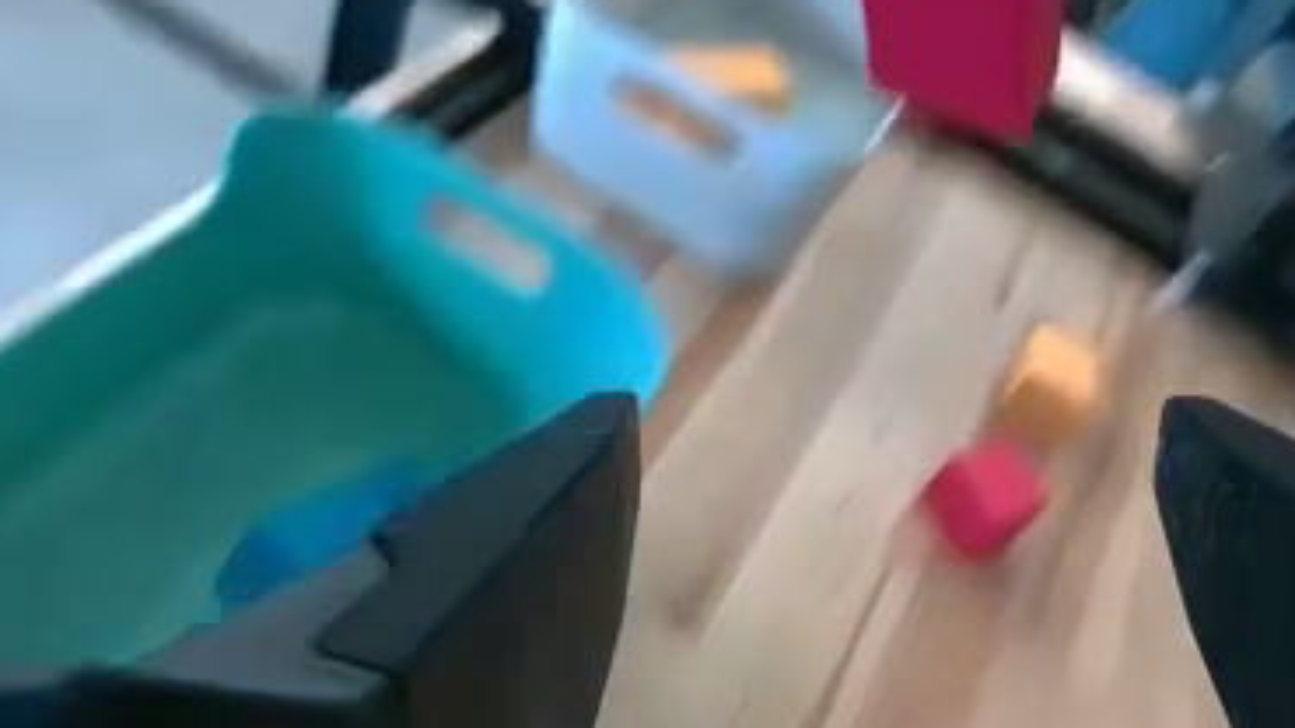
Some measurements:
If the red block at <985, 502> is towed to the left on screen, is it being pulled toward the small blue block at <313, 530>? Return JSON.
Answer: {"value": "yes"}
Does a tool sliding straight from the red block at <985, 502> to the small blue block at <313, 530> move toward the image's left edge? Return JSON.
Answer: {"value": "yes"}
